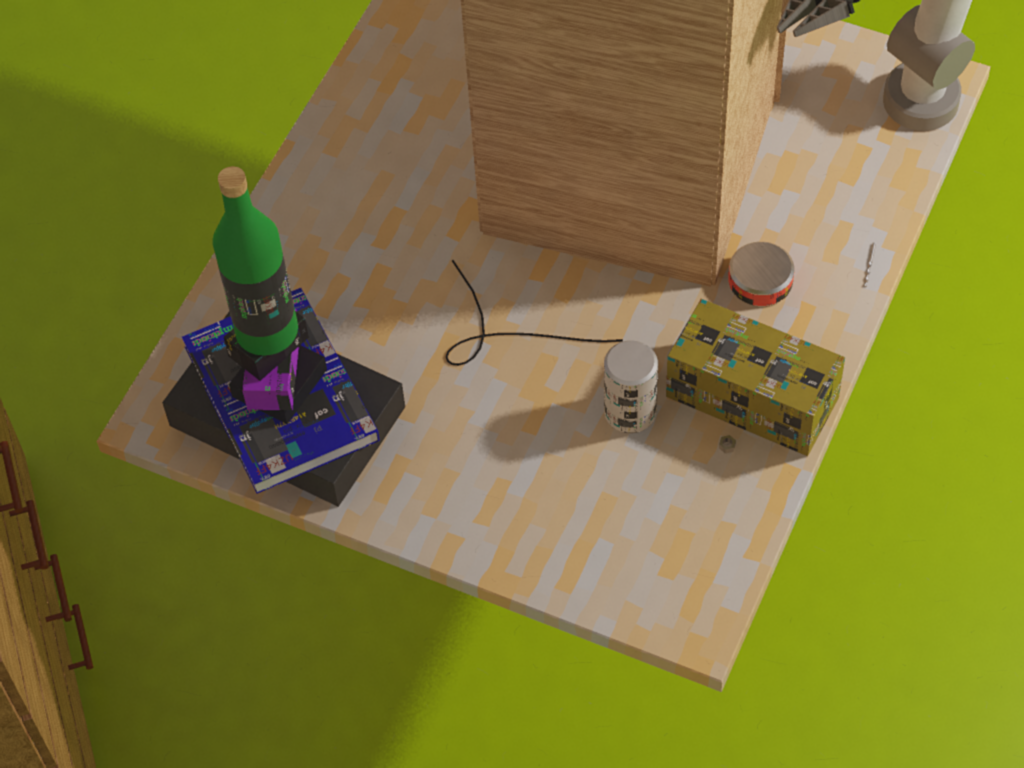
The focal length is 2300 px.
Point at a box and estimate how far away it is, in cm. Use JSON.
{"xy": [754, 376], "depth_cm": 284.3}
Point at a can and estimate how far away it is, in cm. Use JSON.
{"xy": [630, 386], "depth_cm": 282.0}
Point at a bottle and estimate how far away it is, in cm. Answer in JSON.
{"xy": [253, 271], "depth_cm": 261.3}
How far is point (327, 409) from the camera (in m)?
2.858
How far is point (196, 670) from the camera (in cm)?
346.5
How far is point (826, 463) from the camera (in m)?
3.614
